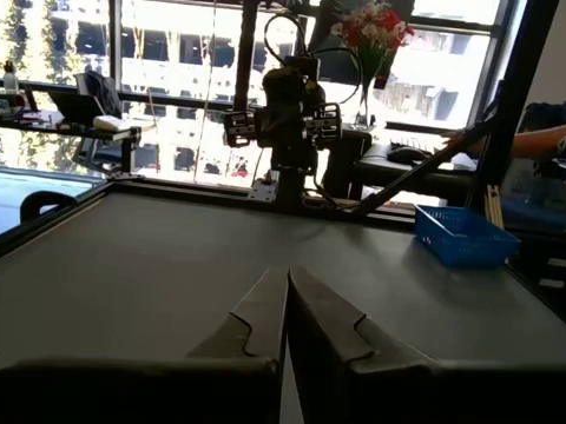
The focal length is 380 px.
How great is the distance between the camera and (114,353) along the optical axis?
1.070ft

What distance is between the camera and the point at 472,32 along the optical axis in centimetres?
294.6

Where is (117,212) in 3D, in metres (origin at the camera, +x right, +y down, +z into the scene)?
(-0.294, 0.001, 0.653)

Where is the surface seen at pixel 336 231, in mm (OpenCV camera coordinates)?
(95, 36, 703)

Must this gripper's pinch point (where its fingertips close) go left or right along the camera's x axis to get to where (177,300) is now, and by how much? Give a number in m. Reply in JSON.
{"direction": "left", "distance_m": 0.120}

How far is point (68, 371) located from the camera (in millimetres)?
33

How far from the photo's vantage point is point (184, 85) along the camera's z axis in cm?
295.1

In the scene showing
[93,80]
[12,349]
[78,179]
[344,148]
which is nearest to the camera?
[12,349]

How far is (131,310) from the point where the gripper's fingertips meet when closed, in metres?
0.33

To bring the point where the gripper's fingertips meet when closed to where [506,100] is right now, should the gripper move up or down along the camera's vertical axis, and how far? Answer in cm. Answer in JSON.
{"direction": "up", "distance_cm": 21.8}

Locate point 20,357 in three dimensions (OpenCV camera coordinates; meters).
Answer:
(-0.223, 0.124, 0.303)

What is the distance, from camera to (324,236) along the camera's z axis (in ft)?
2.21

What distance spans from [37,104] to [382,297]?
2594 millimetres

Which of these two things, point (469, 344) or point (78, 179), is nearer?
point (469, 344)

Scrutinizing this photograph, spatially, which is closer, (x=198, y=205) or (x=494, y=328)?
(x=494, y=328)

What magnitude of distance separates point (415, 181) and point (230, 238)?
1.220ft

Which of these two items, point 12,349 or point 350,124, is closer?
point 12,349

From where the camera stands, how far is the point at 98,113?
2155mm

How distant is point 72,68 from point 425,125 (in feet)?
9.18

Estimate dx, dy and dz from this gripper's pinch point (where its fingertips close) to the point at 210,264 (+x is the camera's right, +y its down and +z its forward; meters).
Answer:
(-0.101, 0.051, 0.404)

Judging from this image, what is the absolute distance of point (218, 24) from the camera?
2.84 meters

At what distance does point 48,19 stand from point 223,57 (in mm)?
1306

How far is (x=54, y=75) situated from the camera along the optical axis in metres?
2.80

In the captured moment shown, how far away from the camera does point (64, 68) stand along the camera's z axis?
109.64 inches

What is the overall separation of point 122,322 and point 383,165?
2.762 ft

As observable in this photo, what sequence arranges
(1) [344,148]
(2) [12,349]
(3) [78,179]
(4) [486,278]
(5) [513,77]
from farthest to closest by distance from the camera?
(3) [78,179] > (1) [344,148] > (5) [513,77] > (4) [486,278] > (2) [12,349]

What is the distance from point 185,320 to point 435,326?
282 millimetres
